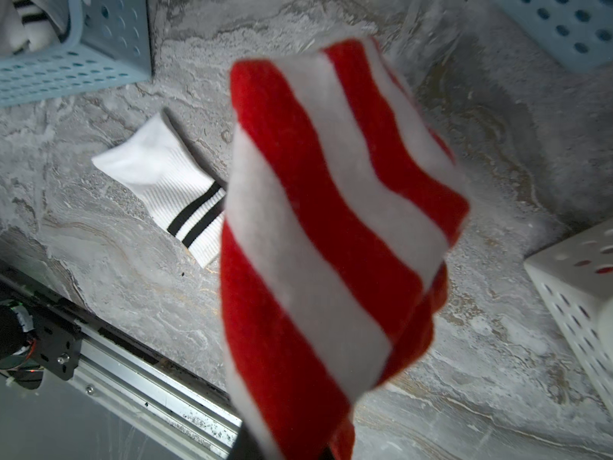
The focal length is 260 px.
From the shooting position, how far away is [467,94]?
0.209m

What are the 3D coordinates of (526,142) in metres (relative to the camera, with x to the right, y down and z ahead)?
(0.162, -0.061, 0.207)

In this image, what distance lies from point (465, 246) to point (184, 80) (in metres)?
0.292

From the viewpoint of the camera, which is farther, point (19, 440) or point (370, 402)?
point (19, 440)

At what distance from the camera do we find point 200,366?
28.4 centimetres

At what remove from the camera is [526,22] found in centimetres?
18.7

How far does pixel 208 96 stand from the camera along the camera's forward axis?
0.784 feet

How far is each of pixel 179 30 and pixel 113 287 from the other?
272mm

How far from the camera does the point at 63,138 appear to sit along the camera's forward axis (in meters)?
0.272

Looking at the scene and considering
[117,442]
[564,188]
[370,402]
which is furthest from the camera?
[117,442]

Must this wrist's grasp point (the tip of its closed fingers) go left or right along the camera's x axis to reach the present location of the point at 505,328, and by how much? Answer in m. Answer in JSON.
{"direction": "right", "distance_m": 0.169}

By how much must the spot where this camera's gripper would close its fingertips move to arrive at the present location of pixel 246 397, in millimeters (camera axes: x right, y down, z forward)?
(-5, -14, -38)

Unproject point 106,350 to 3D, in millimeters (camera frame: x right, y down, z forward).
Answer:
(-252, 142, 302)

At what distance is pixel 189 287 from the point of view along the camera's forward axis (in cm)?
27.2

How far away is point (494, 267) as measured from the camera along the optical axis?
0.223 meters

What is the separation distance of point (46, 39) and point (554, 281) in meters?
0.440

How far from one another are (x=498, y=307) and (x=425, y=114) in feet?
0.518

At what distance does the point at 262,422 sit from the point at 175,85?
28.0 centimetres

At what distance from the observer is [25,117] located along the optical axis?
0.908 feet

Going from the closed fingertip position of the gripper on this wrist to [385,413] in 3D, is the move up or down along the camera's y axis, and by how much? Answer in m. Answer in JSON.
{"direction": "down", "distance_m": 0.113}

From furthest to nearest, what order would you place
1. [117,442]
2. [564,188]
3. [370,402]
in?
[117,442] > [370,402] > [564,188]

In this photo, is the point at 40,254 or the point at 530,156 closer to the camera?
the point at 530,156

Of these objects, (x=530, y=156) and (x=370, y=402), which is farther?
(x=370, y=402)

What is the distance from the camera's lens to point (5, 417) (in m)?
0.355

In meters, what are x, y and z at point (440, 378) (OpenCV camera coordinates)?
(0.116, 0.122, 0.243)

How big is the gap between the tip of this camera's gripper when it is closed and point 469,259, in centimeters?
19.2

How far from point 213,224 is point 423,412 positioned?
255 millimetres
